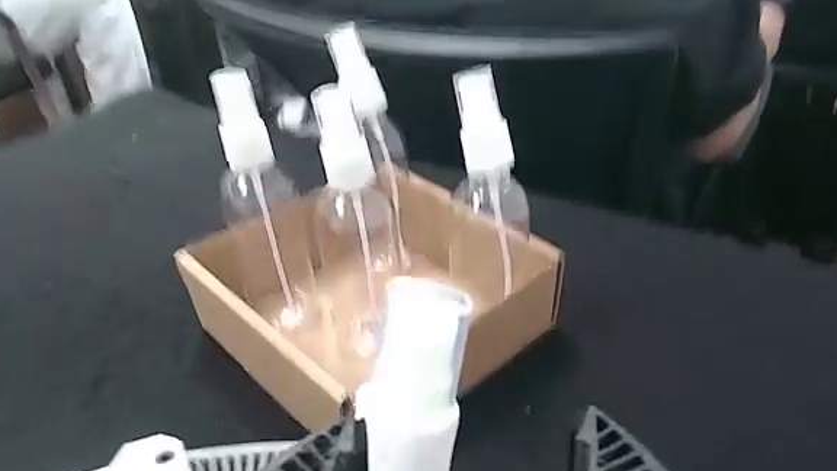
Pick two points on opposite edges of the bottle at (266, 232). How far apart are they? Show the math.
Actual span ≈ 13.6 cm
Opposite edges: (232, 69), (287, 329)
Span in the image = sqrt((287 - 232)^2 + (329 - 69)^2) = 266 px
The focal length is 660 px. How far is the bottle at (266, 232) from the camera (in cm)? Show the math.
Depth = focal length * actual span / span in the image = 660 * 13.6 / 266 = 33.7 cm
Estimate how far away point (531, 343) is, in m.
0.348
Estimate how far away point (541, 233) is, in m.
0.418
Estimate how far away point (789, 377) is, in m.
0.322
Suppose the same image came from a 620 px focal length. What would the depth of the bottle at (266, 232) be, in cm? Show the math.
Depth = focal length * actual span / span in the image = 620 * 13.6 / 266 = 31.7 cm
